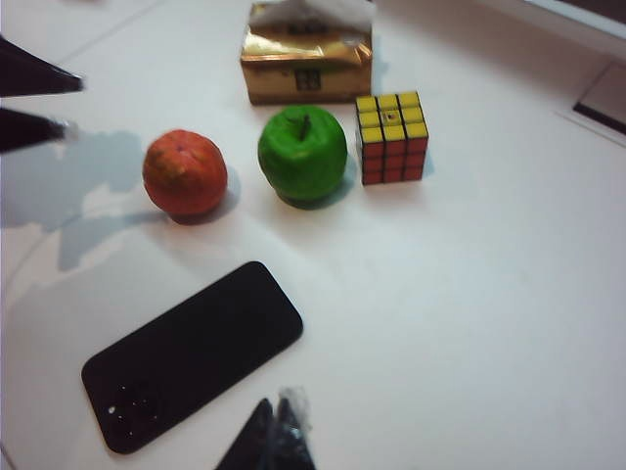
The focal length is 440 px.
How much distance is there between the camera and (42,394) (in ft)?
1.132

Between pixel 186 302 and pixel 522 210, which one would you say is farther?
pixel 522 210

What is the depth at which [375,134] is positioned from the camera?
38.4 cm

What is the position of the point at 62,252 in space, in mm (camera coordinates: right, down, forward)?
(-237, 17, 414)

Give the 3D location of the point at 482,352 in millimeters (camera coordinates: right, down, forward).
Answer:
(123, 89, 335)

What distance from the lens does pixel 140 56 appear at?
0.559 metres

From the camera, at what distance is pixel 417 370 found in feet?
1.089

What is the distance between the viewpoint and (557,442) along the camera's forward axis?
0.300m

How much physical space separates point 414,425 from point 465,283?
4.73 inches

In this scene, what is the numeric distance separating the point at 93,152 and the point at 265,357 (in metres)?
0.304

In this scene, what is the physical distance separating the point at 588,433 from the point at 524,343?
0.069 meters

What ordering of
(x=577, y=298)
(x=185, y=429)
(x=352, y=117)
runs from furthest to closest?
(x=352, y=117) > (x=577, y=298) > (x=185, y=429)

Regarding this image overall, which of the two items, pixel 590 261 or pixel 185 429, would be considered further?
pixel 590 261

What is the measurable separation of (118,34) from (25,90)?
0.891 feet

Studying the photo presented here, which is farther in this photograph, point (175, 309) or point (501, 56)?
point (501, 56)

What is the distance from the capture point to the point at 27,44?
1.944 feet

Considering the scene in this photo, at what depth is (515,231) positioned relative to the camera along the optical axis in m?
0.388

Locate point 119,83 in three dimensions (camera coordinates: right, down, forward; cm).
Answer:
(-23.8, -17.9, 53.4)

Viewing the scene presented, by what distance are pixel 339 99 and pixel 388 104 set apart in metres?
0.094

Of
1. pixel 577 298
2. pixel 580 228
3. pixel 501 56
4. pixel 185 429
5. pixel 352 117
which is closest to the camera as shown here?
pixel 185 429

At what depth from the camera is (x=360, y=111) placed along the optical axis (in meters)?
0.400

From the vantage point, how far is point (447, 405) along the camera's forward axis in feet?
1.041

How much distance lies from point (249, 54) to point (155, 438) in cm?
35.6
